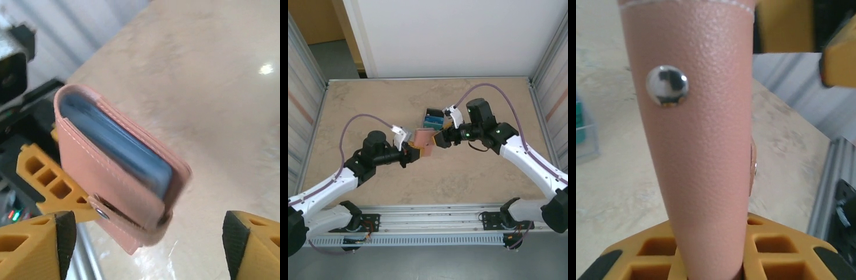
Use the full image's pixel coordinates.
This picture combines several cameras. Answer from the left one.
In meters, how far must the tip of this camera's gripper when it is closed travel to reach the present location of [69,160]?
0.060

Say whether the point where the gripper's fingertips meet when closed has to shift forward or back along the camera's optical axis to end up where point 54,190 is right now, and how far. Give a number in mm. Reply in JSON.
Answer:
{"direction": "forward", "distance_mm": 52}

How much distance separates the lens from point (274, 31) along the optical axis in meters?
0.390

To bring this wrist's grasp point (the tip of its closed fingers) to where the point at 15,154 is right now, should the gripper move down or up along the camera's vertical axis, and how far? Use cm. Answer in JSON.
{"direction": "up", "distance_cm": 2.4}

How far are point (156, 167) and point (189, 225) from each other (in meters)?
0.257

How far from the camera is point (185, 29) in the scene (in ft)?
1.656

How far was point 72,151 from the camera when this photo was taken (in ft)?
0.376

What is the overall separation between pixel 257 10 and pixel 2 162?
498mm

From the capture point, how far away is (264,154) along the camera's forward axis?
311 millimetres

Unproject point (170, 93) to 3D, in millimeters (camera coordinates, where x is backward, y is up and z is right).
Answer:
(-443, 90, 58)

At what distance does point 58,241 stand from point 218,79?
39.1 centimetres

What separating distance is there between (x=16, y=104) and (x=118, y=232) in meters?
0.119

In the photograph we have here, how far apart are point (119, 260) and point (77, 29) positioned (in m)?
0.591

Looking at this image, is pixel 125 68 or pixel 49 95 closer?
pixel 49 95

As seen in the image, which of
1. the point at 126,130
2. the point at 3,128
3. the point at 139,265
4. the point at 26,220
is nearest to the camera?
the point at 26,220

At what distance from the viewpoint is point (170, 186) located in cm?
10.0

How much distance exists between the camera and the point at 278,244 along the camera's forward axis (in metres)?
0.069

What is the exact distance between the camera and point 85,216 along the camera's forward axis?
0.497ft

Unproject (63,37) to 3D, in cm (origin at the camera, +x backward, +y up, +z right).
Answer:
(-64.0, 28.5, -21.1)

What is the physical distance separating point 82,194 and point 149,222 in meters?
0.058

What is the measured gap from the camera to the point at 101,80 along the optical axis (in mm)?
569

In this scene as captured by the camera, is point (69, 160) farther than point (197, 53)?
No

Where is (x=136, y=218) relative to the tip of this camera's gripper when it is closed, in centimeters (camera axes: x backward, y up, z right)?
(-1.9, -0.5, -0.6)

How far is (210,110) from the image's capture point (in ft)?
1.256

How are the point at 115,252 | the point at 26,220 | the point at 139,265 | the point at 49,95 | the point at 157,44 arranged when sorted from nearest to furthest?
the point at 26,220 < the point at 49,95 < the point at 139,265 < the point at 115,252 < the point at 157,44

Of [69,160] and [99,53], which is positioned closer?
[69,160]

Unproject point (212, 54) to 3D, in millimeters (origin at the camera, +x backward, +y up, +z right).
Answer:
(-435, 163, 139)
